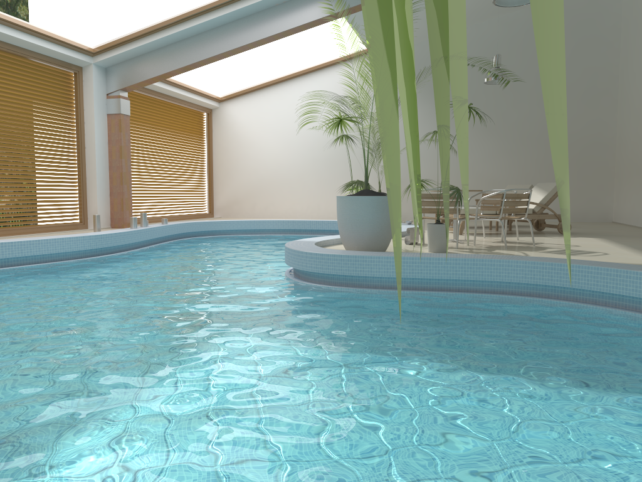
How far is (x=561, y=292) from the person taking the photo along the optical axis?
16.0 ft

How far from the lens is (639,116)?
36.5ft

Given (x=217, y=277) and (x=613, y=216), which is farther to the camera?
(x=613, y=216)

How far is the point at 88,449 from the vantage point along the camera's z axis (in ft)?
6.63

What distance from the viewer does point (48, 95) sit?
989cm

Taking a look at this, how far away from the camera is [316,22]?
958cm

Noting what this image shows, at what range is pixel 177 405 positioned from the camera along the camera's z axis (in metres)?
2.44

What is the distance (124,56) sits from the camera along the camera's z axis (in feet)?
33.6

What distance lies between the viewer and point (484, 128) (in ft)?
44.7

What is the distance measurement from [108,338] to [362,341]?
5.35ft

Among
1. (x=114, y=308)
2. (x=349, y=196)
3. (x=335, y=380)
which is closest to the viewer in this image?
(x=335, y=380)

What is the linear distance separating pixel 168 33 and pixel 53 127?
2.68 metres

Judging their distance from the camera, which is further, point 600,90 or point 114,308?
point 600,90

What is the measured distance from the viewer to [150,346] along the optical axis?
3385mm

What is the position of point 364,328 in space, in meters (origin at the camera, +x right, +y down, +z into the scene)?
(0.30, 0.60, 3.84)

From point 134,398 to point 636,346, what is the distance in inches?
114

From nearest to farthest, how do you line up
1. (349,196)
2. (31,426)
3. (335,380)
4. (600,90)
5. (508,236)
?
(31,426) < (335,380) < (349,196) < (508,236) < (600,90)

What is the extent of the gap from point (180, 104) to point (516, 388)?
12.7m

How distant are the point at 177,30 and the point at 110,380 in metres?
8.36

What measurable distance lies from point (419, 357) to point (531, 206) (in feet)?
22.7

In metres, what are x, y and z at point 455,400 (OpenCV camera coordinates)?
(0.61, 0.72, 2.51)

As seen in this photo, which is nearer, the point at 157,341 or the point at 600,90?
the point at 157,341

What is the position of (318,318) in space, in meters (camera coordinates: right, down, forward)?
(-0.02, 0.58, 4.15)
